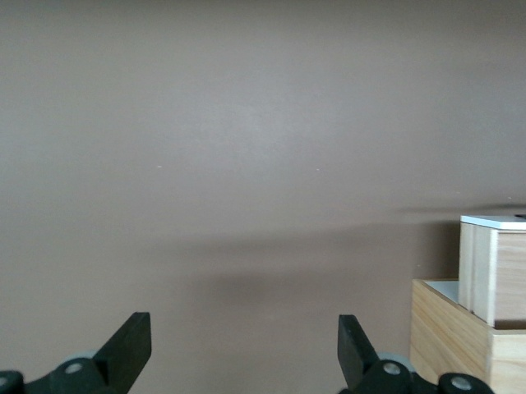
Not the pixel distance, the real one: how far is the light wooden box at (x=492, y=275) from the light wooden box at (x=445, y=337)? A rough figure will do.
13 centimetres
